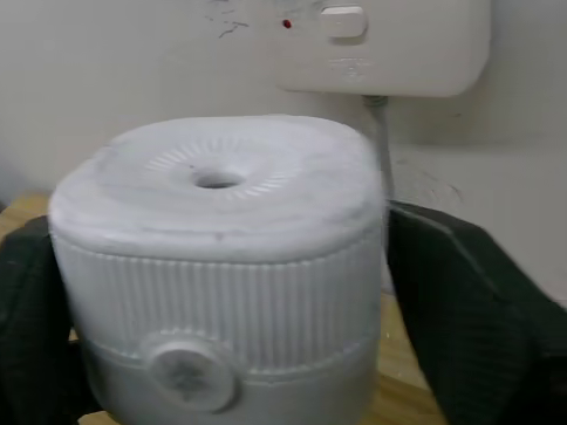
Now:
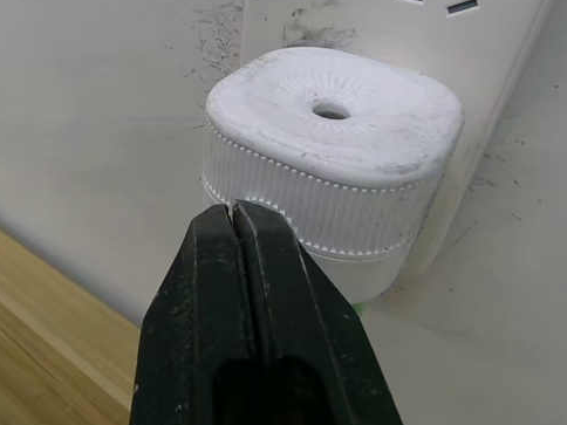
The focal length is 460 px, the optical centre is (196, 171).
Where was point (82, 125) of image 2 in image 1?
[119, 85]
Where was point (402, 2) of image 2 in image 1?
out of view
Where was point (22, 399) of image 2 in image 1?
hidden
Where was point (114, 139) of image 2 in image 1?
[149, 86]
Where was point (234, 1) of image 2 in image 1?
out of view
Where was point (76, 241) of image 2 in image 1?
hidden
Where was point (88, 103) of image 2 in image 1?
[115, 62]
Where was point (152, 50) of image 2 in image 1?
out of view
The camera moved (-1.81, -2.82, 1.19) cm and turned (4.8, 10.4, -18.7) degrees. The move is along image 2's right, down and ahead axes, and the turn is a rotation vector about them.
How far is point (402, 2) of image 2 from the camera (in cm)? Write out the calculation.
In image 1: out of view, so can't triangulate
Depth by eye ≈ 12.9 cm
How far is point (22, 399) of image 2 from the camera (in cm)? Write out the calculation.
In image 1: hidden, so can't triangulate
Depth by eye ≈ 30.4 cm
